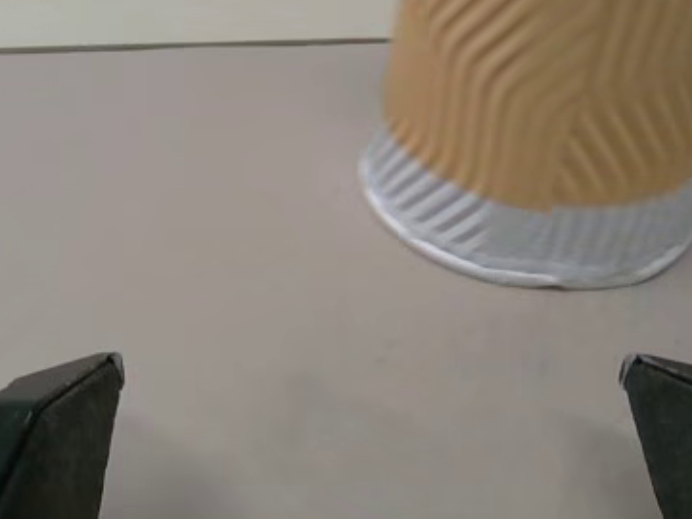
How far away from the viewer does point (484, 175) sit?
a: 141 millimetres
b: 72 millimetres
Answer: a
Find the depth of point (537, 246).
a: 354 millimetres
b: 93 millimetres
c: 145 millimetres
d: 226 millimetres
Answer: c
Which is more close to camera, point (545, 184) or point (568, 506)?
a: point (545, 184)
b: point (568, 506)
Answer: b
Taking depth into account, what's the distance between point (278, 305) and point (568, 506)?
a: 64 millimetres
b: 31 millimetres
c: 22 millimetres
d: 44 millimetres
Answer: a
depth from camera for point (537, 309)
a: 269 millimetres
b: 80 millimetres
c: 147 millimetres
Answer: c
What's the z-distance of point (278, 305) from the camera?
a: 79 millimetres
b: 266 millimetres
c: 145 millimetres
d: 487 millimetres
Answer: c
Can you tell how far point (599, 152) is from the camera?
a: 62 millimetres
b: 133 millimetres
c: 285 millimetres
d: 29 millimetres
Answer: b
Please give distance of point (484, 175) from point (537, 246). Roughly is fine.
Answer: 17 millimetres.
